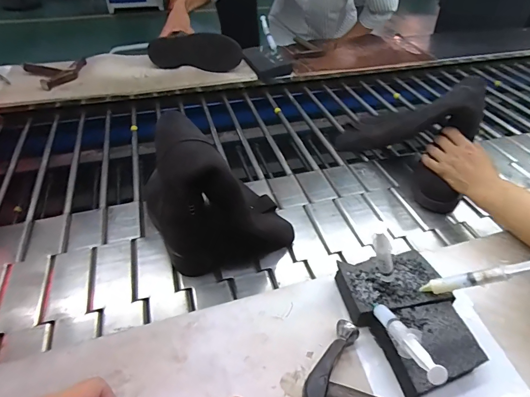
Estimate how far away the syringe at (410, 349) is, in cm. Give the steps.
Edges: (381, 304), (438, 385)
Real size ≈ 9.7 cm
Size in pixels = √((438 - 381)² + (385 - 304)²) = 99 px
Focal length ≈ 350 px
Depth = focal length × real size / size in pixels = 350 × 9.7 / 99 = 34.3 cm
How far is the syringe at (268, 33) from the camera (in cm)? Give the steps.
Edges: (261, 15), (274, 50)
Real size ≈ 12.1 cm
Size in pixels = √((274 - 261)² + (50 - 15)²) = 37 px
Depth = focal length × real size / size in pixels = 350 × 12.1 / 37 = 114.5 cm
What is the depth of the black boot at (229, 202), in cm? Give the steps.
Edges: (160, 116), (290, 245)
Real size ≈ 28.5 cm
Size in pixels = √((290 - 160)² + (245 - 116)²) = 183 px
Depth = focal length × real size / size in pixels = 350 × 28.5 / 183 = 54.5 cm
